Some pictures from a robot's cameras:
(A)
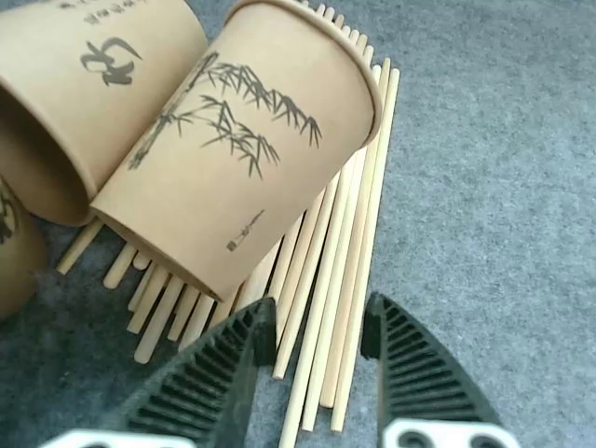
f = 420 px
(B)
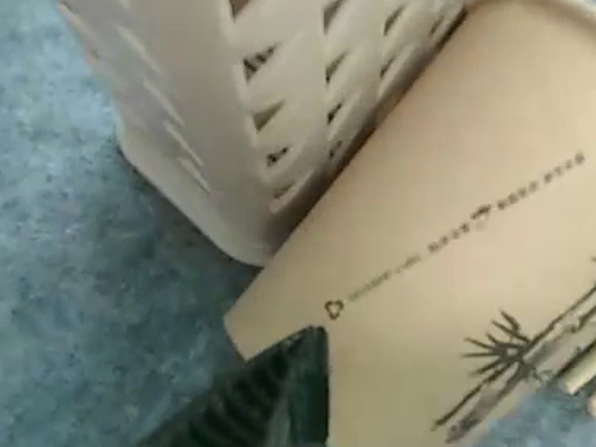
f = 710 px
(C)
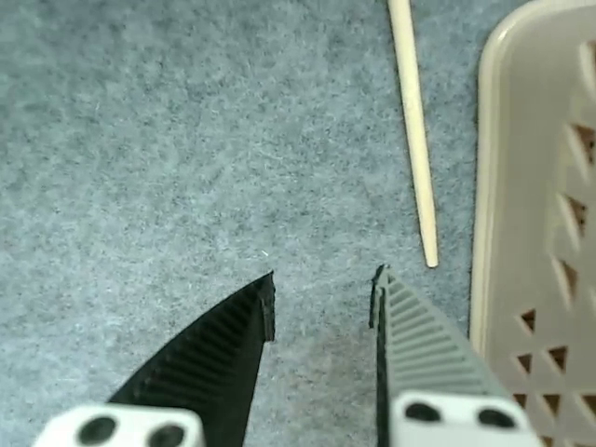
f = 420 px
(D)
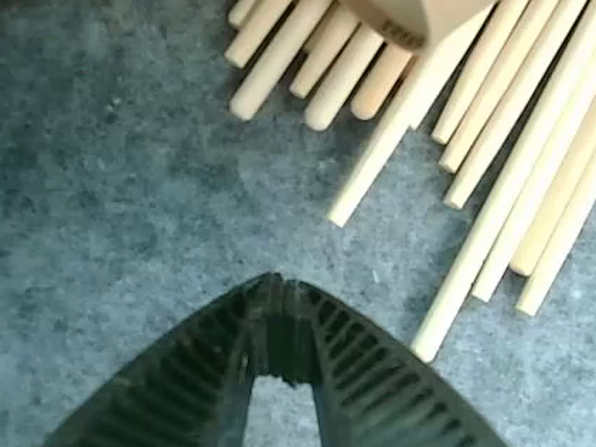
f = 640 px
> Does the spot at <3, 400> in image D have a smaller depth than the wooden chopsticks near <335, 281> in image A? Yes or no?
Yes.
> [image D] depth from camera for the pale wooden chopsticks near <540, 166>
14.1 centimetres.
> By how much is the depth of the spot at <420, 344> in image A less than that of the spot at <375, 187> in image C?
4.1 centimetres.
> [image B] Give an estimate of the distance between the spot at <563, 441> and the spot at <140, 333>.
10.3 centimetres.
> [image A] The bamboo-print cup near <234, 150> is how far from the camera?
12.3 centimetres.
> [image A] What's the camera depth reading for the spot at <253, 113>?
12.5 centimetres.
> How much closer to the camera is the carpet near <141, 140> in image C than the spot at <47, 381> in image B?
3.4 centimetres.
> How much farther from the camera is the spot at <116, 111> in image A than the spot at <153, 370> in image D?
2.7 centimetres.
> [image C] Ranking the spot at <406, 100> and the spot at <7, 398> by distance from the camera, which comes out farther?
The spot at <7, 398>.
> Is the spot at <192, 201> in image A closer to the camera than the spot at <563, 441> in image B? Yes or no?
Yes.
